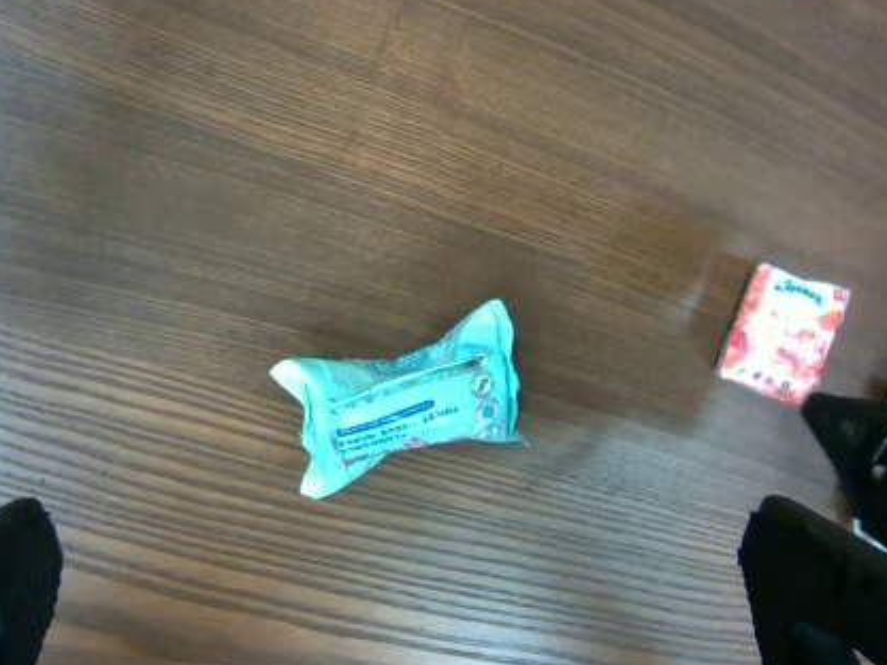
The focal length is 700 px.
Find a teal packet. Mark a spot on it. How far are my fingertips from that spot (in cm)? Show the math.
Where the fingertips would meet: at (399, 536), depth: about 9.5 cm
Teal packet: at (429, 397), depth: about 33.6 cm
Ahead = object depth - fingertip depth = 33.6 - 9.5 = 24.1 cm
Right of the fingertips: about 1.2 cm
Down from the fingertips: about 1.8 cm
Straight-line distance = sqrt(ahead^2 + right^2 + down^2) = sqrt(24.1^2 + 1.2^2 + 1.8^2) = 24.2 cm
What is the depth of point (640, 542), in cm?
43.4
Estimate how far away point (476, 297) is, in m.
0.385
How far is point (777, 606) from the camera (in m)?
0.087
